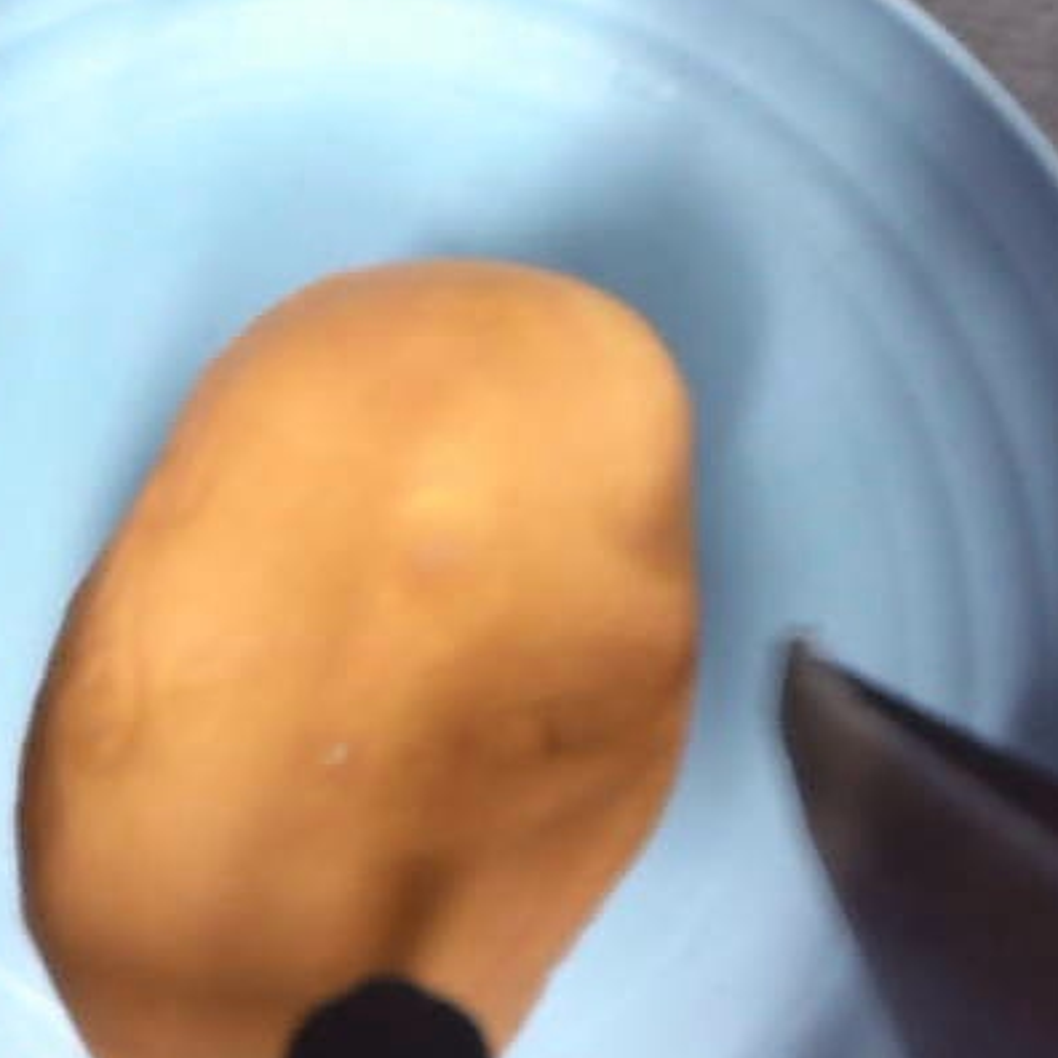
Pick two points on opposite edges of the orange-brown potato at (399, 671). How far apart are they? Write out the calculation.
True size ~ 5.9 cm
Opposite edges: (49, 671), (693, 671)
Size in the image = 693 - 49 = 644 px
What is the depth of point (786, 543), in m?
0.15
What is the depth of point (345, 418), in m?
0.10
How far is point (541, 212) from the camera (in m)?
0.16
